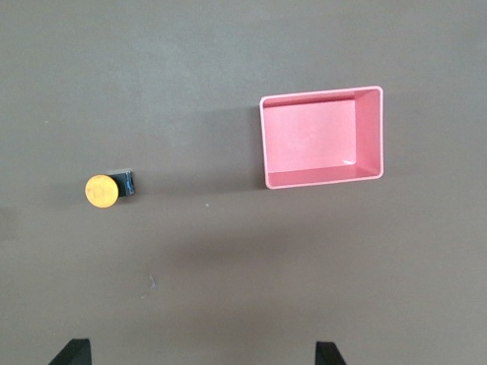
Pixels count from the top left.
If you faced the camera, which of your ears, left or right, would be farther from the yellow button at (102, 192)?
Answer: Left
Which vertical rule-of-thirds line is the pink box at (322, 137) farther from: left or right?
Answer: Left
